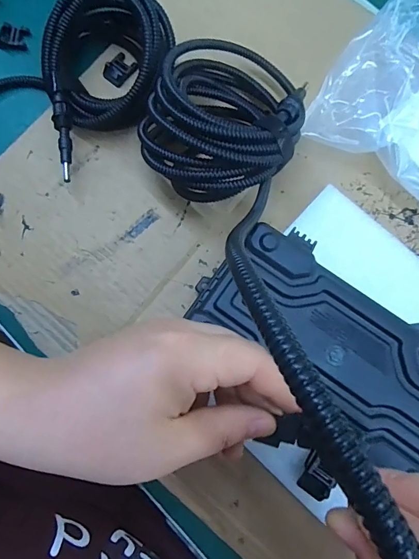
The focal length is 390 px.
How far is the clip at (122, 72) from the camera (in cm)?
36.0
